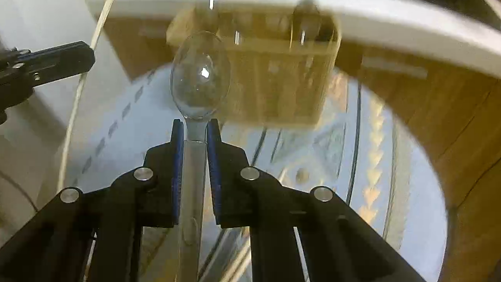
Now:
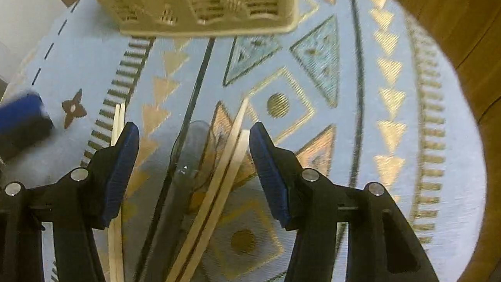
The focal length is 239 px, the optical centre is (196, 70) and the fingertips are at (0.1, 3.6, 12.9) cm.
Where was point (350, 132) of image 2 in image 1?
[343, 194]
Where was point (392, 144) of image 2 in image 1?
[370, 202]
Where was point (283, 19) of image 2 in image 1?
[313, 122]
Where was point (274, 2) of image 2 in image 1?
[311, 112]
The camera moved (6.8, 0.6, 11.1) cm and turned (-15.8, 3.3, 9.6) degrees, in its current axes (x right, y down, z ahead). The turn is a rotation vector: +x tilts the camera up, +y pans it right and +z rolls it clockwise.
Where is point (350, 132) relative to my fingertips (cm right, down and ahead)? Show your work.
In image 1: (343, 194)
Lens distortion: too large to triangulate
Depth ≈ 14.3 cm
Right of the camera ≈ 11.2 cm
Down from the camera ≈ 4.5 cm
Offset = (right, down, depth) - fingertips = (11.2, 4.5, 14.3) - (0.1, 3.6, 12.9) = (11.1, 0.9, 1.4) cm
If I closed now, would that point be between the fingertips? no
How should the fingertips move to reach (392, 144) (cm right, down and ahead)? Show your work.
In image 1: (370, 202)
Lens distortion: too large to triangulate
Depth ≈ 12.5 cm
Right of the camera ≈ 14.4 cm
Down from the camera ≈ 5.4 cm
Offset = (right, down, depth) - fingertips = (14.4, 5.4, 12.5) - (0.1, 3.6, 12.9) = (14.3, 1.8, -0.4) cm
If I closed now, would that point be between the fingertips? no
